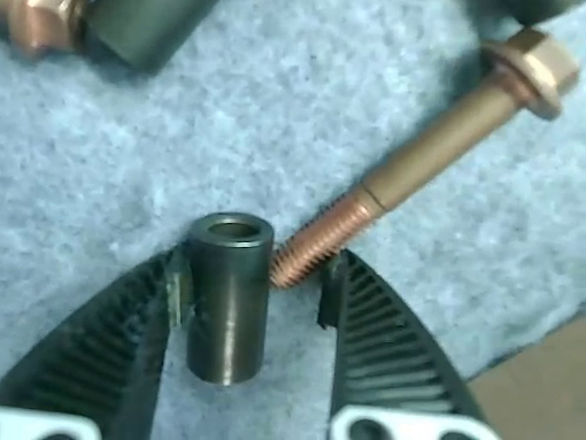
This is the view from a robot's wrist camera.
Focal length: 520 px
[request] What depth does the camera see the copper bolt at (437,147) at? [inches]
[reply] About 4.3 inches.
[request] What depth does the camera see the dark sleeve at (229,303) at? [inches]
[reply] About 4.2 inches.
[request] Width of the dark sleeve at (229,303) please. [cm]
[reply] Roughly 1.6 centimetres.
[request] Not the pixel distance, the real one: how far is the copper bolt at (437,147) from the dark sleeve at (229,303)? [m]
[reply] Somewhere around 0.054 metres.
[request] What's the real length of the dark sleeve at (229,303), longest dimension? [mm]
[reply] It comes to about 37 millimetres.
